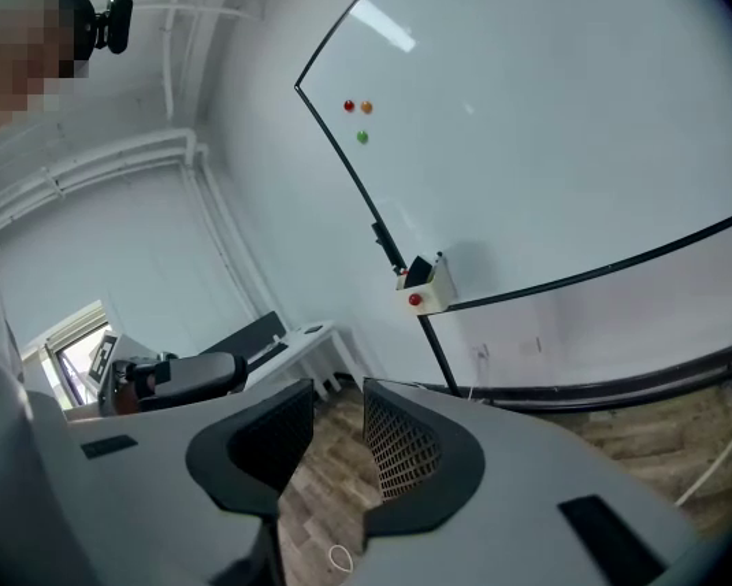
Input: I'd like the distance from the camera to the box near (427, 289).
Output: 48.6cm.
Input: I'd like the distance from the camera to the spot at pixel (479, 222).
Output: 43.1cm.
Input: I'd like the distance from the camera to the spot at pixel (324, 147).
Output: 95.0cm.
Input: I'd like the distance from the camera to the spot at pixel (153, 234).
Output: 115.9cm.
